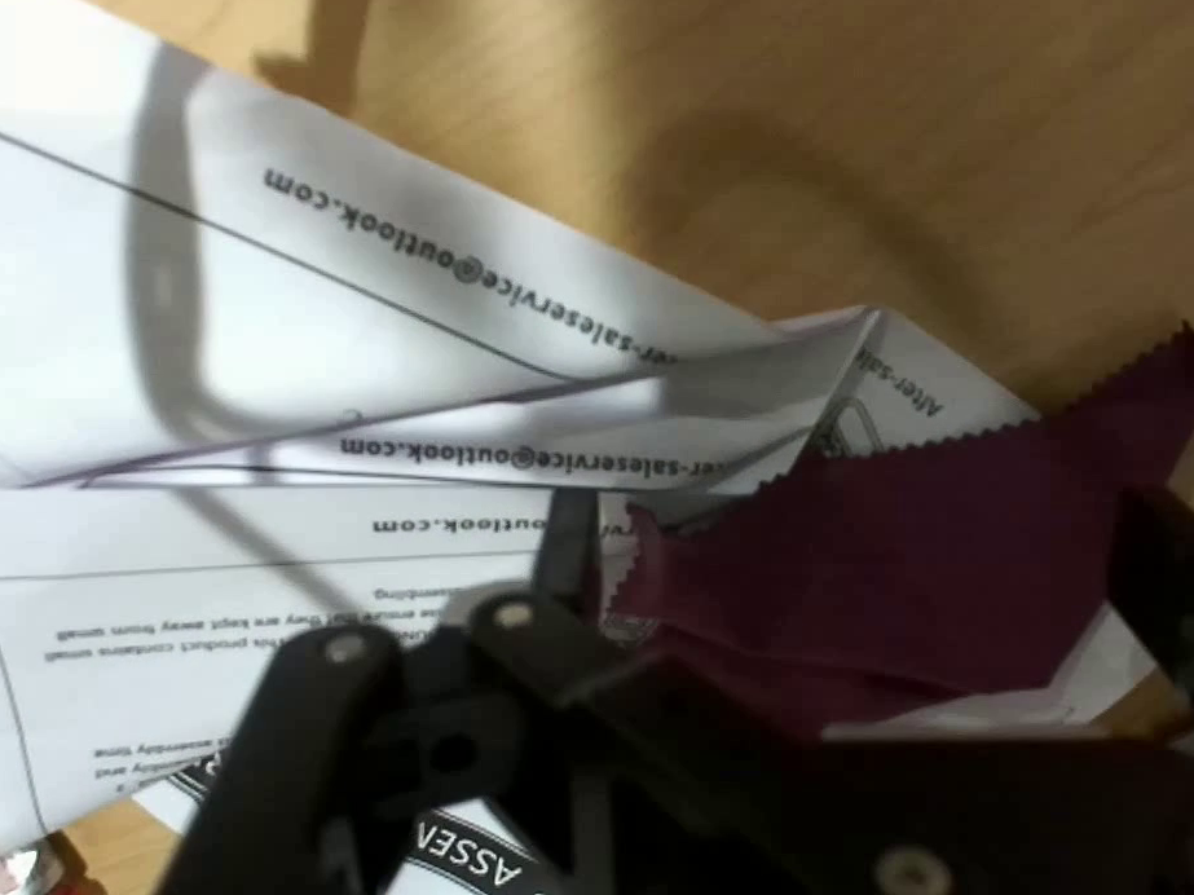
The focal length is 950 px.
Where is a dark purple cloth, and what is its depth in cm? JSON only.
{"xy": [899, 573], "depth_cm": 21.4}
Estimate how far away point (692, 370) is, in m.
0.200
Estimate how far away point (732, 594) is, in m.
0.211
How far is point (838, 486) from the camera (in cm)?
21.0
